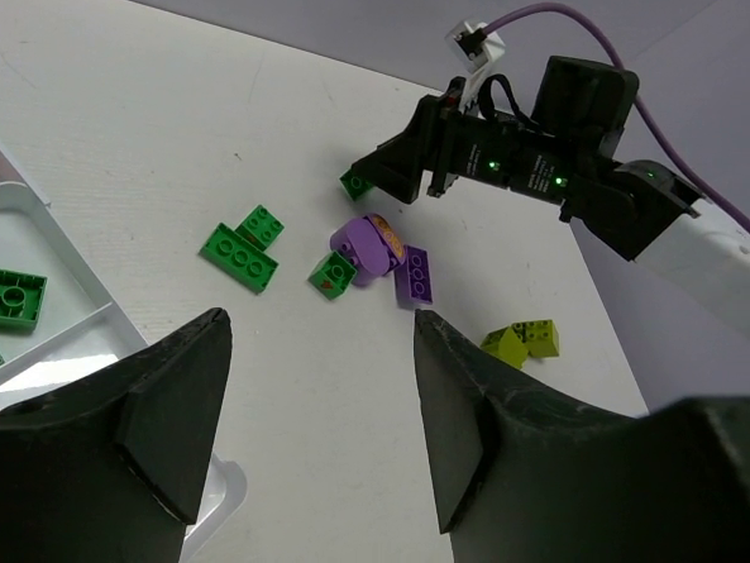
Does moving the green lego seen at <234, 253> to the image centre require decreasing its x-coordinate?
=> no
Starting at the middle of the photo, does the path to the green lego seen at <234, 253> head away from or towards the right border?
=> away from
